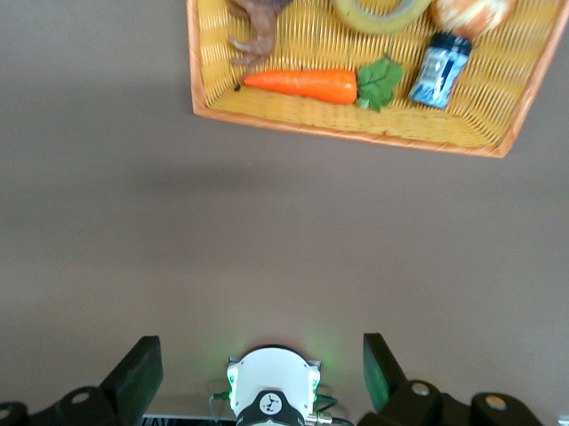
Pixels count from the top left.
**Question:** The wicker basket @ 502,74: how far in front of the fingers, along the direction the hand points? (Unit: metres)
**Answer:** I'd say 0.275 m.

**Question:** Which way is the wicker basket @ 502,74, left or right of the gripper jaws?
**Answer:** Right!

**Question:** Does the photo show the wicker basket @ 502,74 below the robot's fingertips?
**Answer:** No.

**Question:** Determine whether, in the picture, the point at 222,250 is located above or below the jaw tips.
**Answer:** The point at 222,250 appears above the jaw tips in the picture.

